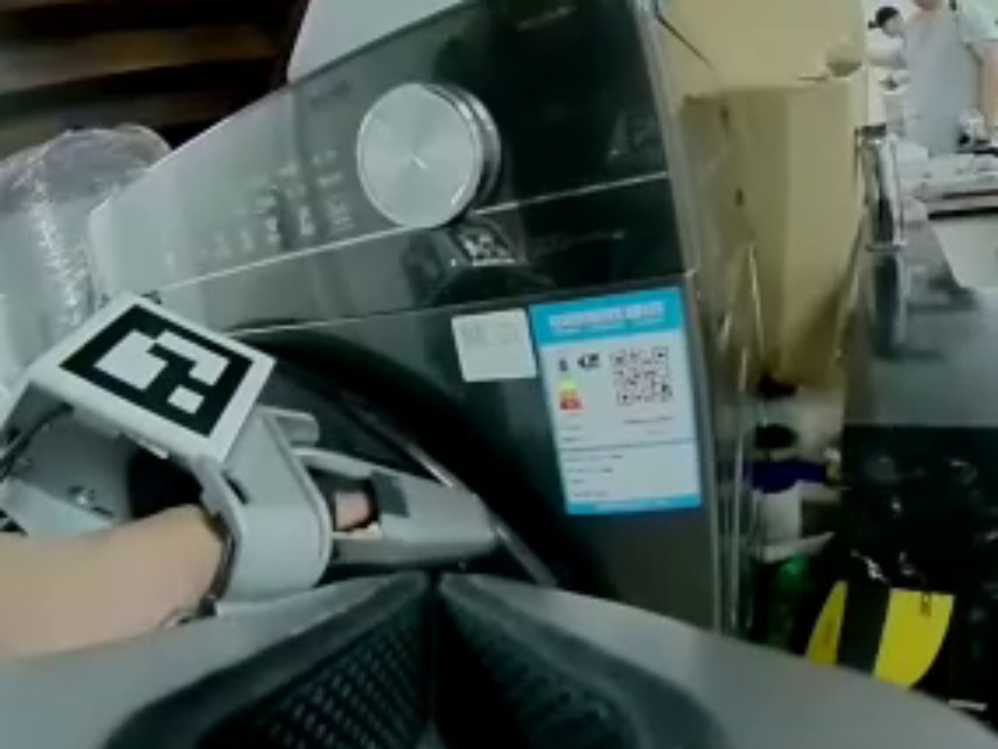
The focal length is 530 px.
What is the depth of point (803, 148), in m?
0.596
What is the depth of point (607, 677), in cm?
6.8
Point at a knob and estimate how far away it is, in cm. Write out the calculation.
Location: (425, 138)
Edge pixels: (428, 85), (428, 225)
Span in the image = 225 - 85 = 140 px
Actual span ≈ 6.1 cm
Distance = focal length × actual span / span in the image = 530 × 6.1 / 140 = 23.1 cm
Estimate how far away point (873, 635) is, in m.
0.346
